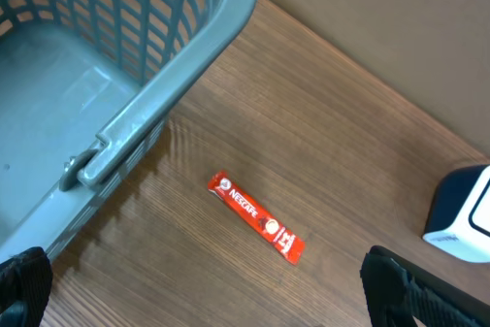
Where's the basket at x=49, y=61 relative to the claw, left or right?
left

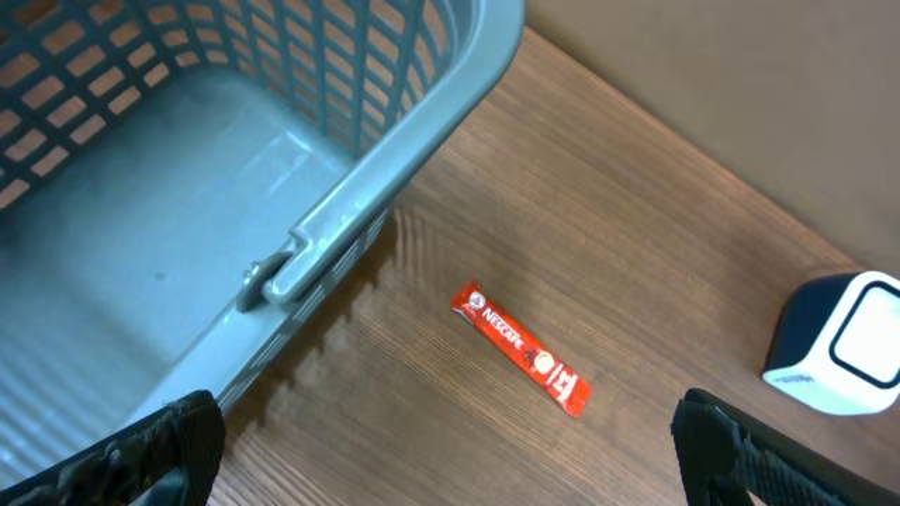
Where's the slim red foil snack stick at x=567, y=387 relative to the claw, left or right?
right

